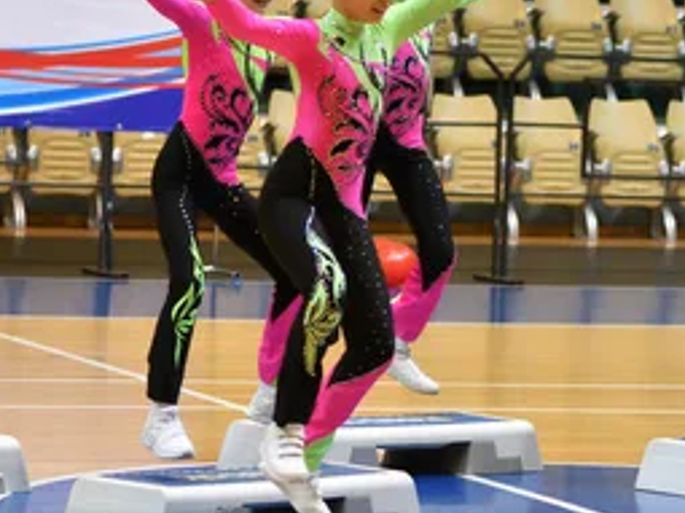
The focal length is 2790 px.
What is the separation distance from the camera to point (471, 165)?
765 inches

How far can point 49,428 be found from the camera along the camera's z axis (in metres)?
10.8

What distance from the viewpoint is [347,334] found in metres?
7.88

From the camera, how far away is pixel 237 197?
987 cm

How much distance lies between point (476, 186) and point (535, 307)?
2923 millimetres

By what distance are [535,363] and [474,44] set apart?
21.5 ft

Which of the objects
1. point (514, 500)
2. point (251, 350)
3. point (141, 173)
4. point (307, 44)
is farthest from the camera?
point (141, 173)

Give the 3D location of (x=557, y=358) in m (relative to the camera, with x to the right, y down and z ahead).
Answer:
(1.08, 0.51, 13.97)

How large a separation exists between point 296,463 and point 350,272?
0.56m

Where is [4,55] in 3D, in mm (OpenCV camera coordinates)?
(-1936, -1153, 16127)

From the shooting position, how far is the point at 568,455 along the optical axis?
10641 mm

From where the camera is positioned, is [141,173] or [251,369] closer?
[251,369]

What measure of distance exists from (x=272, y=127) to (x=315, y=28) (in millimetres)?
11125

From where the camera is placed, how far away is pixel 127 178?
19.5 meters

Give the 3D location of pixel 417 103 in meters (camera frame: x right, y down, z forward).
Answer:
(0.28, -0.57, 10.48)

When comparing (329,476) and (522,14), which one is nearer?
(329,476)

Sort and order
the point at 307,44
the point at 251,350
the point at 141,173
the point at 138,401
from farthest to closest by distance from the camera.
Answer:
the point at 141,173 → the point at 251,350 → the point at 138,401 → the point at 307,44

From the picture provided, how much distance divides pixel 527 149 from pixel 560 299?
275cm

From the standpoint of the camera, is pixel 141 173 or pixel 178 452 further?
pixel 141 173

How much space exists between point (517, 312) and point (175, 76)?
243 cm

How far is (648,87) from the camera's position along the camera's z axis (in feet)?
68.0

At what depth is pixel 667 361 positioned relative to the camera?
14.0 meters

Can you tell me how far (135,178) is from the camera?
1941cm
